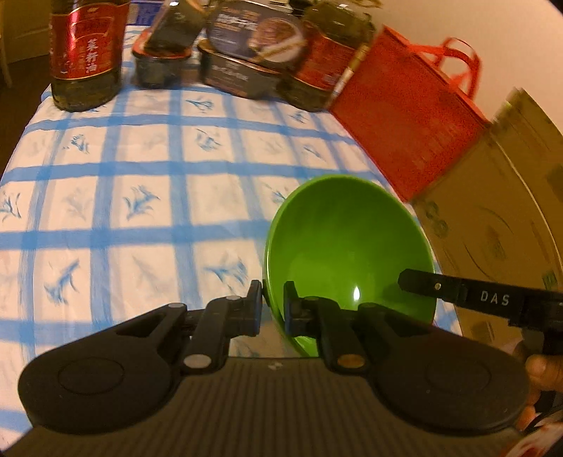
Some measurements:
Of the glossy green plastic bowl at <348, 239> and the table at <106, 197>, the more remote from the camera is the table.
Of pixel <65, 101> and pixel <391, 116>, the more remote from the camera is pixel <391, 116>.
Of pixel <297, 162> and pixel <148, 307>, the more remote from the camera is pixel <297, 162>.
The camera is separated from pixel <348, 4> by 0.412 metres.
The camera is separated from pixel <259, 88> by 0.525 metres.
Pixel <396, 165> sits 0.557 metres from the camera.
